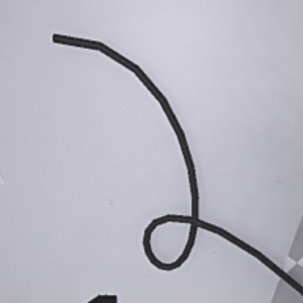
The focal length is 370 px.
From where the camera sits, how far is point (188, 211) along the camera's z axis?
11.54 inches

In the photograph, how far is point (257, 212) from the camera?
0.280 metres

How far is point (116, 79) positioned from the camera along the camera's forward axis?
279 millimetres

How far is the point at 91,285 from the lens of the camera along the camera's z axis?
33.3 centimetres

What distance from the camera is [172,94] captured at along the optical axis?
10.71 inches

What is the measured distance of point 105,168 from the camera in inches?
11.78

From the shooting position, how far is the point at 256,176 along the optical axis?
0.895 ft

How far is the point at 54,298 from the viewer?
0.345m
